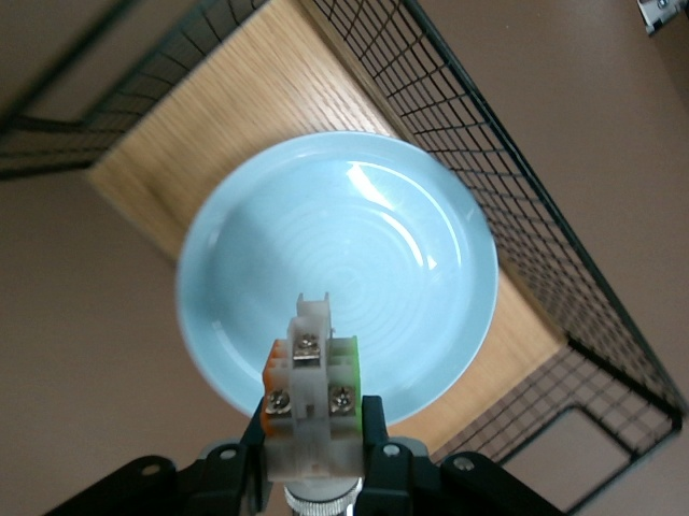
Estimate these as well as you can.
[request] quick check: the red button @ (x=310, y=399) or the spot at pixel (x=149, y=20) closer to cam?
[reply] It's the red button @ (x=310, y=399).
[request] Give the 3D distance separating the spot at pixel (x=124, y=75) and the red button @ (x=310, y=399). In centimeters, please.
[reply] Roughly 15.7cm.
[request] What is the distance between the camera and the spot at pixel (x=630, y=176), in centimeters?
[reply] I'd say 43.6cm.
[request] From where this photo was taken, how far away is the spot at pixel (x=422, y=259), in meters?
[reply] That's 0.257m.
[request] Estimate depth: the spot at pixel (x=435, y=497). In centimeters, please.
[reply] Close to 10.5cm.
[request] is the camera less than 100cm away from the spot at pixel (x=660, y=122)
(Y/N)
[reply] Y
